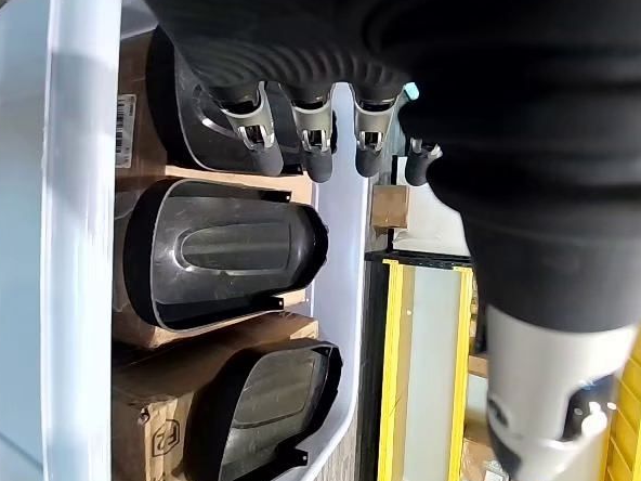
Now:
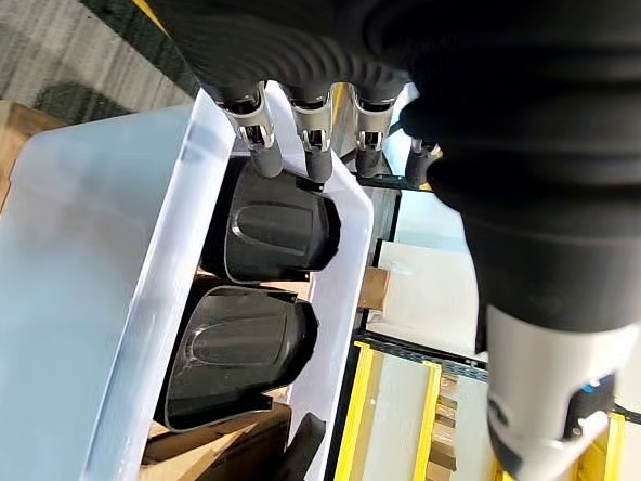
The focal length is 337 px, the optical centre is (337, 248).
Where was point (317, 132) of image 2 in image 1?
on the gripper
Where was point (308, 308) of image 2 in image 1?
[311, 212]
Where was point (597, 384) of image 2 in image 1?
on the gripper
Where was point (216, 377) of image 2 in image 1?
[219, 284]
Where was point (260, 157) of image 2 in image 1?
on the gripper
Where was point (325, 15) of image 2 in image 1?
on the gripper
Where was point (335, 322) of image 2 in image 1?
[346, 224]
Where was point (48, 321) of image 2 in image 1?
[9, 236]
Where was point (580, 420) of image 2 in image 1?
on the gripper
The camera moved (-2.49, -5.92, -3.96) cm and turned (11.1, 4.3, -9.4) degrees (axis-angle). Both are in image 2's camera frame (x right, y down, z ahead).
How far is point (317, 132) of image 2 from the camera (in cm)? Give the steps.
Match in image 1: it moves with the camera, so can't triangulate
Depth ≈ 15.9 cm
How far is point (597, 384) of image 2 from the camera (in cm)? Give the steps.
Match in image 1: it moves with the camera, so can't triangulate
Depth ≈ 5.8 cm
